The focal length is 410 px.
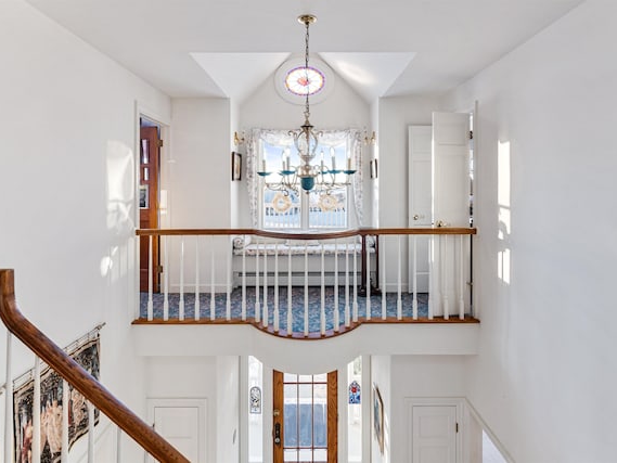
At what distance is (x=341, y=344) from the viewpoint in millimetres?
3601

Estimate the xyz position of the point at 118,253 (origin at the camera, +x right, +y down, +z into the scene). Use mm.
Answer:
(-1620, 185, 3526)

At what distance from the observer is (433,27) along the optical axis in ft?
8.96

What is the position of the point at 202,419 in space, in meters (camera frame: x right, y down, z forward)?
(-1.11, 1.95, 4.30)

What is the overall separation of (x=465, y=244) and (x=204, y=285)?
9.81 feet

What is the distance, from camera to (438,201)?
13.0ft

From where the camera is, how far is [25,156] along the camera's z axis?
2.29 metres

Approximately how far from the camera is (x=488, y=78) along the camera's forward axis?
3.56 m

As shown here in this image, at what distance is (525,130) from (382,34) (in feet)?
4.03

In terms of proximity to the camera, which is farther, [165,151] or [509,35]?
[165,151]

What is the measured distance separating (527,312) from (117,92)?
3649mm

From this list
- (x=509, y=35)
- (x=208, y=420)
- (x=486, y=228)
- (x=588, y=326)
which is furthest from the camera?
(x=208, y=420)

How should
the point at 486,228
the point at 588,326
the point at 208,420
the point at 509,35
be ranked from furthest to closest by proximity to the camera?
1. the point at 208,420
2. the point at 486,228
3. the point at 509,35
4. the point at 588,326

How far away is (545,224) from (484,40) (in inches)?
54.4

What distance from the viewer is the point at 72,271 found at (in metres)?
2.80

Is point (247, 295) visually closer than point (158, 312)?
No

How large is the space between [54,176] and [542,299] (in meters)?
3.26

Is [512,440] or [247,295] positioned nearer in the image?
[512,440]

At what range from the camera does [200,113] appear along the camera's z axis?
4.89 meters

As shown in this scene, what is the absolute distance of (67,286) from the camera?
275 cm

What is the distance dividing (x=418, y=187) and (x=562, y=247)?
2.56 meters

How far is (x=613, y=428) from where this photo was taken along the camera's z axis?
6.97 ft

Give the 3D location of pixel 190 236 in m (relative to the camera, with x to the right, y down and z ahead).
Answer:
(-1.40, 0.06, 4.89)
